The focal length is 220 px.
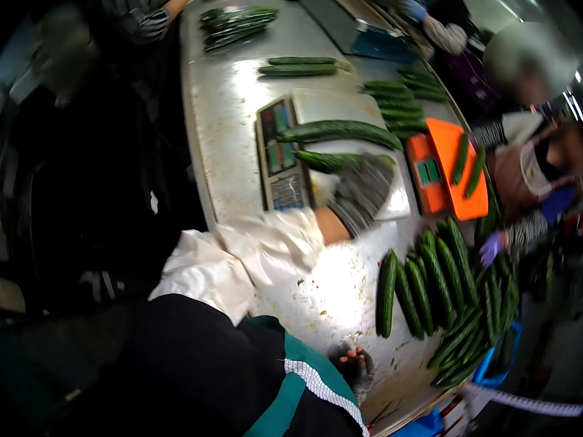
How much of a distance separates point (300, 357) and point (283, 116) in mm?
468

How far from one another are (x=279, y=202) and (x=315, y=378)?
336 mm

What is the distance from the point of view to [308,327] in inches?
18.24

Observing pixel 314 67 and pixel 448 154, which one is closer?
pixel 448 154

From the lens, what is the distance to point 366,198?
277 millimetres

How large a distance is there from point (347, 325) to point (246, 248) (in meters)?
0.37

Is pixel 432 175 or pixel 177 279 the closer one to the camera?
pixel 177 279

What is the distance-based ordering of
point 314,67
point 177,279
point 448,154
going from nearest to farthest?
point 177,279 < point 448,154 < point 314,67

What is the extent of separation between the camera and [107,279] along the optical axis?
1112mm

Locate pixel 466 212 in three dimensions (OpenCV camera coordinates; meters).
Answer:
(0.468, -0.017, 0.465)

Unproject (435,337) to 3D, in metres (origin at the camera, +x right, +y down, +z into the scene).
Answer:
(0.446, 0.372, 0.517)

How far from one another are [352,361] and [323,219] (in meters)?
0.36

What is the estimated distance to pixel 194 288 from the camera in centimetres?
21.2

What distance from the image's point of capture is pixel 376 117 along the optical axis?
1.559 ft

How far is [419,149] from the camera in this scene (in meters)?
0.56

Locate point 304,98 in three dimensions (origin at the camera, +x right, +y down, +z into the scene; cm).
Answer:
(2.8, -26.7, 44.8)

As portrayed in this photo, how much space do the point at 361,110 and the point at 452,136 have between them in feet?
1.07

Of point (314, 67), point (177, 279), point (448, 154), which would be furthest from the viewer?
point (314, 67)

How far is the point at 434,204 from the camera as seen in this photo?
53.1 cm

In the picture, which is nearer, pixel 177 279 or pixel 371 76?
pixel 177 279

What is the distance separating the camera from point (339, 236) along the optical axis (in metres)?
0.28

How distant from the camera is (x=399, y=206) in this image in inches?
17.78

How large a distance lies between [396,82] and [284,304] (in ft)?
2.73
